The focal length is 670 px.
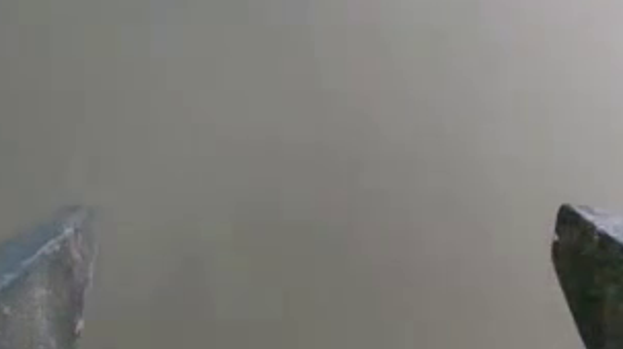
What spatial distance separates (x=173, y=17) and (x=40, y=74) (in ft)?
0.134

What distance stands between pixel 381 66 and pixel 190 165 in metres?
0.062

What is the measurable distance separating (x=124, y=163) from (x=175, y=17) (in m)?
0.044

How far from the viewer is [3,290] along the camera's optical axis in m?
0.076

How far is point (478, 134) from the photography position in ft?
0.642

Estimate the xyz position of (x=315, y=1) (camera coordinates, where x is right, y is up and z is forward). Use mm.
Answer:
(1, 51, 195)

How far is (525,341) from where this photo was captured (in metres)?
0.190

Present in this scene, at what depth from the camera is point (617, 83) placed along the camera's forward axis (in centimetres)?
20.3

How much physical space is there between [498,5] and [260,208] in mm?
94

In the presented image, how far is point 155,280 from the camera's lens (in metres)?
0.181

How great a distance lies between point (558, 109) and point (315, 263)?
0.278 feet

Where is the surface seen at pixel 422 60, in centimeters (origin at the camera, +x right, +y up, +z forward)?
(3.2, 3.4, 19.6)

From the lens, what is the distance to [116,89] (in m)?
0.185

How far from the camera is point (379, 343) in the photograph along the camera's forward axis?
186 mm

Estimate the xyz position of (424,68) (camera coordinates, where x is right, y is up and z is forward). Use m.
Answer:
(0.033, 0.031, 0.196)

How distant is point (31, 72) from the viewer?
0.600 ft

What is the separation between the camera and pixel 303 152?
189 millimetres

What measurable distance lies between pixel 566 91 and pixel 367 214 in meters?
0.071
